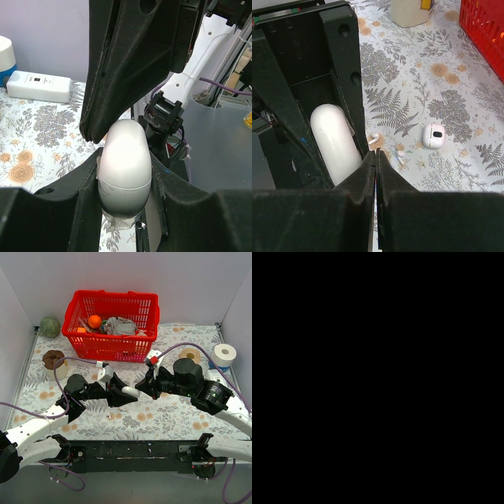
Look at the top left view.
[INFO] depth of the white box near x=39, y=85 (centimetres): 56.0
[INFO] depth of the larger white charging case near x=124, y=157 (centimetres): 9.1
[INFO] the white box near x=39, y=85 len (centimetres): 16.4
